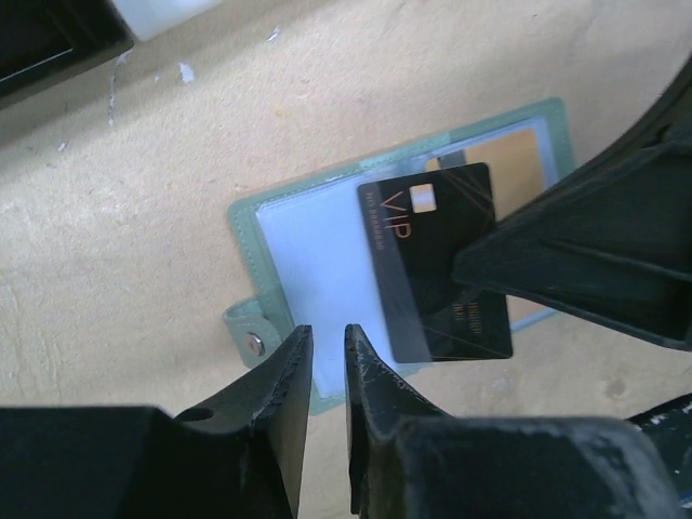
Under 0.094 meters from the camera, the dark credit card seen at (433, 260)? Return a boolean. false
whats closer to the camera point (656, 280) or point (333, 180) point (656, 280)
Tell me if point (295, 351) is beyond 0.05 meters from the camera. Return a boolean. true
